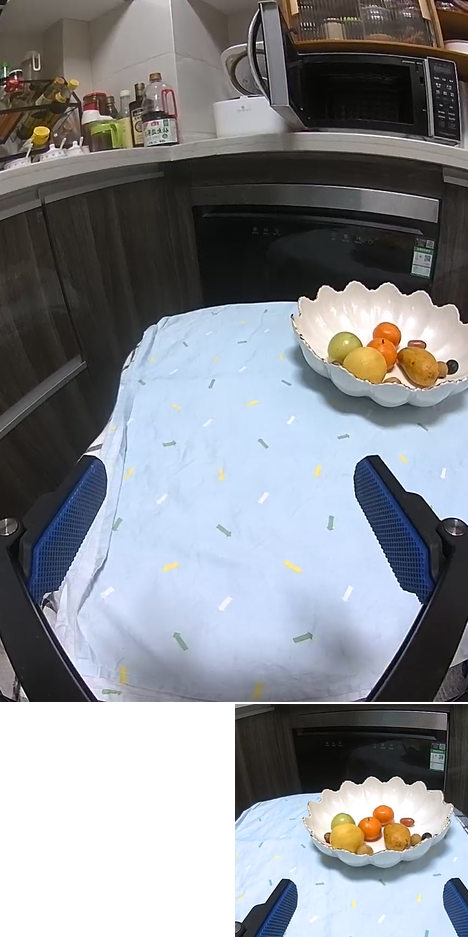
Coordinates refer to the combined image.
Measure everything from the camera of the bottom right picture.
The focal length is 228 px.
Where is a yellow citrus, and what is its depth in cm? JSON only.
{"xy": [346, 837], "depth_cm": 37.8}
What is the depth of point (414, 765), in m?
0.670
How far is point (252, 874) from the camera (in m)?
0.370
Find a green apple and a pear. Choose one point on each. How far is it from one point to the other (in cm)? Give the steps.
Green apple: pixel (342, 819), depth ≈ 43.1 cm
Pear: pixel (397, 836), depth ≈ 38.8 cm
Offset in the image plane ≈ 10.3 cm
Depth offset = 43.1 - 38.8 = 4.3 cm
Total distance = sqrt(offset in the image plane^2 + depth offset^2) = sqrt(10.3^2 + 4.3^2) = 11.2 cm
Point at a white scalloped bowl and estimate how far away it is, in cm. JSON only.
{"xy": [434, 801], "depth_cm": 46.7}
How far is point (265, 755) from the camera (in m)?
0.771
